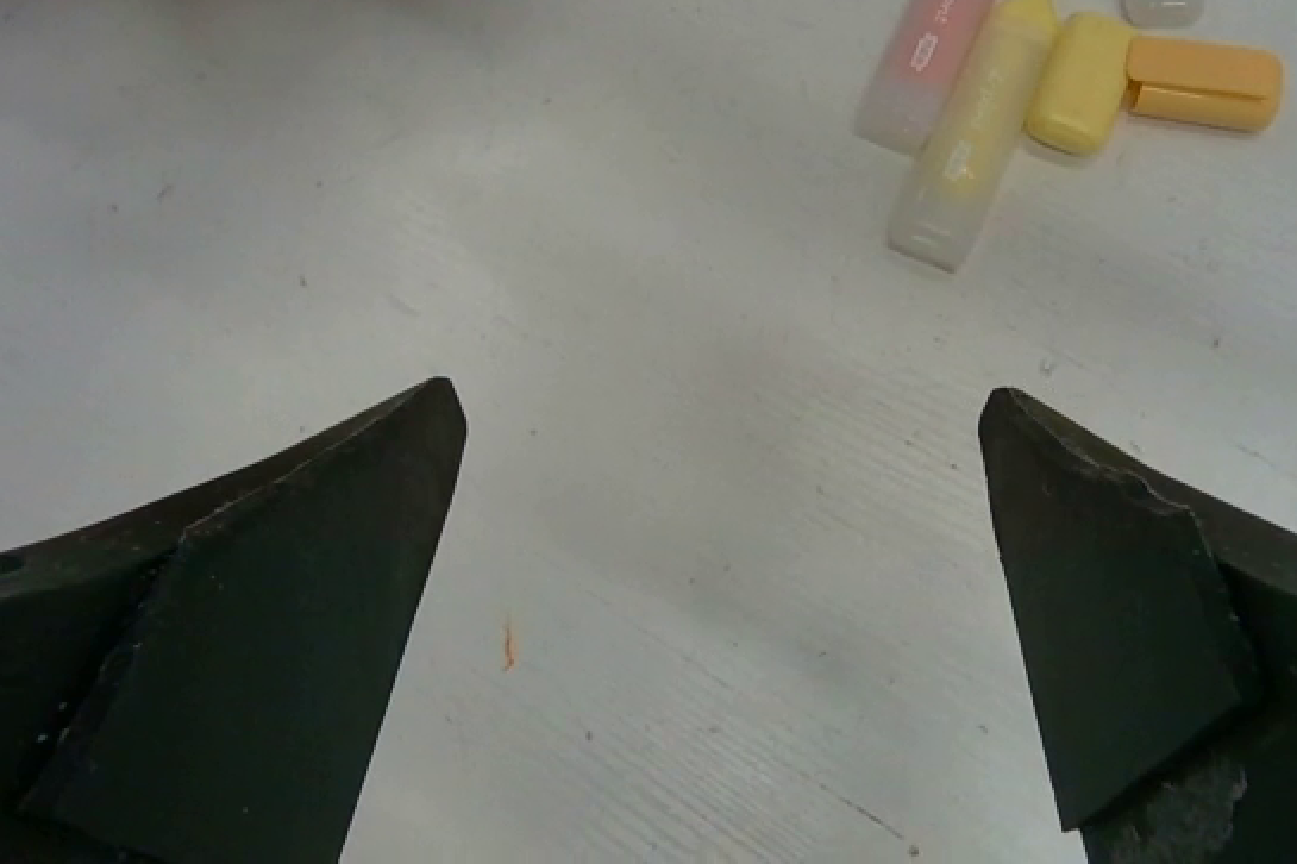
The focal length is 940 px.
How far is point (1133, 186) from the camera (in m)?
0.276
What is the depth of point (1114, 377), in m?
0.261
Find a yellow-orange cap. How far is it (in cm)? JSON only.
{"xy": [1198, 84], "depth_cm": 26.5}
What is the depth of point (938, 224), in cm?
27.1
